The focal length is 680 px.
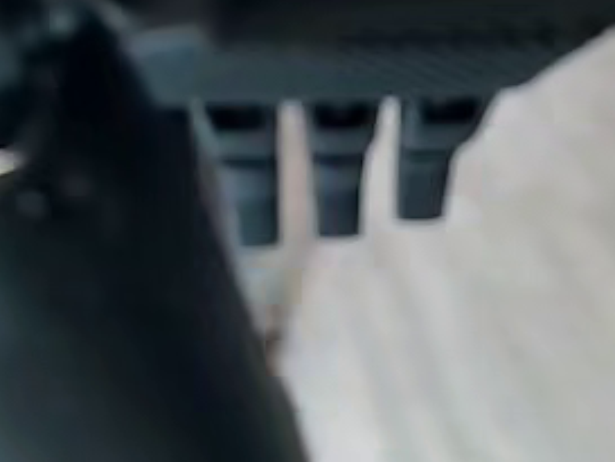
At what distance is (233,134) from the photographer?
0.437 ft

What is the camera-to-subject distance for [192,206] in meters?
0.083

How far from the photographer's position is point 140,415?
0.264 ft

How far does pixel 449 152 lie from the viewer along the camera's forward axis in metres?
0.162

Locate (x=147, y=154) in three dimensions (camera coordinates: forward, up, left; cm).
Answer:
(7.8, 0.9, 1.8)

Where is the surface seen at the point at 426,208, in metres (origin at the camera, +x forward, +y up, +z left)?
(0.184, 0.006, -0.033)

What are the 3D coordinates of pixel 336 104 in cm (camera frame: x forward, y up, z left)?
(14.6, 2.7, -0.6)

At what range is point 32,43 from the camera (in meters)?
0.071

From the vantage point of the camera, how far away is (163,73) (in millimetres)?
89

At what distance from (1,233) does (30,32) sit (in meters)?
0.020

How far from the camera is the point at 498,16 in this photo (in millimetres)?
77

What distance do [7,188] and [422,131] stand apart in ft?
0.331

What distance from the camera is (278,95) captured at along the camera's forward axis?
0.323ft

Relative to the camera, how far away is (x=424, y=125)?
0.149m

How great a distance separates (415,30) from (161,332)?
0.149 ft
